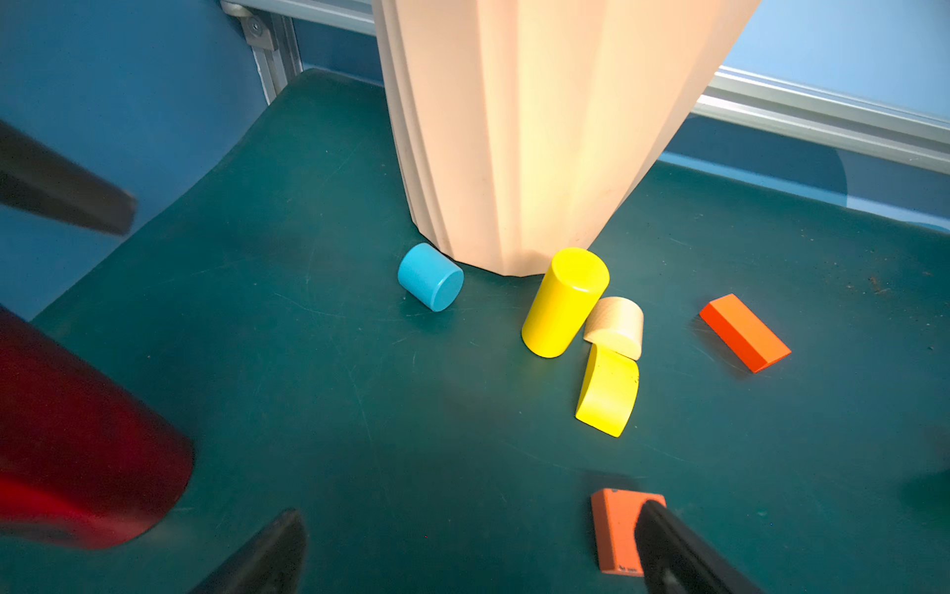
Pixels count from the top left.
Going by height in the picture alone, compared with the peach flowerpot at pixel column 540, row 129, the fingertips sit lower.
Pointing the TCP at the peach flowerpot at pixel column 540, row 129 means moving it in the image up.
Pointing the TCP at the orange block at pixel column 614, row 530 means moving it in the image down.
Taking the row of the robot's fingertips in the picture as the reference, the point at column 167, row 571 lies below it.
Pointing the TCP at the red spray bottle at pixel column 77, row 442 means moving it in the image up.
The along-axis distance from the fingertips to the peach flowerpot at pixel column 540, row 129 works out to 0.097 m.
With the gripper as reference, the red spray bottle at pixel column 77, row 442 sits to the left.
